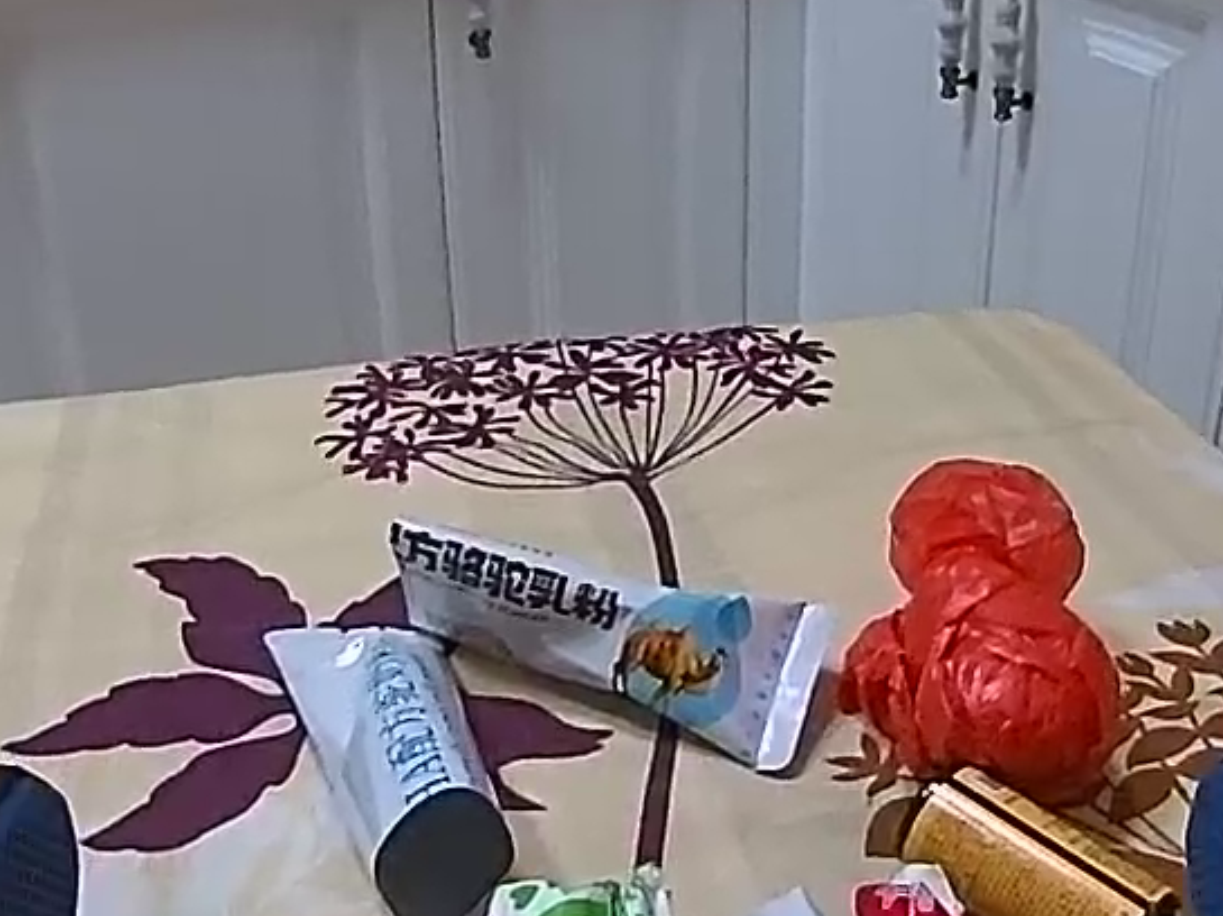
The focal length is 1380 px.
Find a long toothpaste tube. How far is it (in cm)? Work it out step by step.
Location: (611, 643)
Endpoints: (412, 611), (825, 696)
Apparent size = sqrt((825 - 412)^2 + (696 - 611)^2) = 422 px
Real size: about 9.8 cm
Depth = focal length * real size / apparent size = 1380 * 9.8 / 422 = 32.0 cm
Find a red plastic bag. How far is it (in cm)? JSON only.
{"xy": [986, 665], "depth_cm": 25.6}
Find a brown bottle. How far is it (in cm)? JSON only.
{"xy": [1060, 878], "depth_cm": 22.8}
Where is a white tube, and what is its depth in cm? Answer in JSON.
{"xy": [398, 759], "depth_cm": 24.6}
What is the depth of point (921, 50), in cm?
106.9
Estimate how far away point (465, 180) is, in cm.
120.6
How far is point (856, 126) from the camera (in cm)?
120.2
